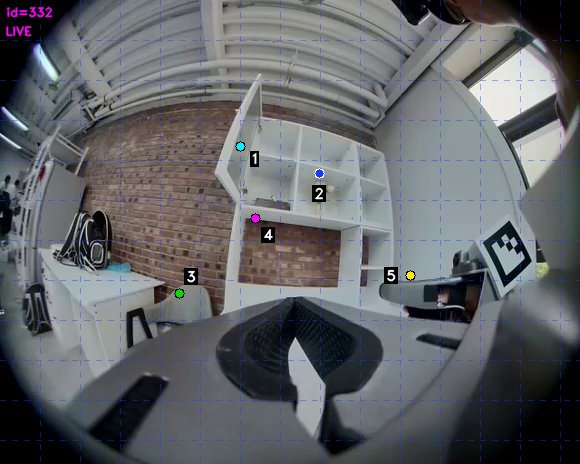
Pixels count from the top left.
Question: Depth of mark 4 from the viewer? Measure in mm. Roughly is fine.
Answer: 888

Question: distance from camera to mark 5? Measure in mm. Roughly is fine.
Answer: 870

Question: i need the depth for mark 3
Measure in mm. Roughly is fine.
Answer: 695

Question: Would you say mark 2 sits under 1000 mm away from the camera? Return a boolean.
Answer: True

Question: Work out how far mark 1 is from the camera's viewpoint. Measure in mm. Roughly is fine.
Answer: 488

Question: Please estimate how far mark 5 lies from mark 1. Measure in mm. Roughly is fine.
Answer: 1411

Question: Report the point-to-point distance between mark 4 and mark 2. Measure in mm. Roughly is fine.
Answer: 515

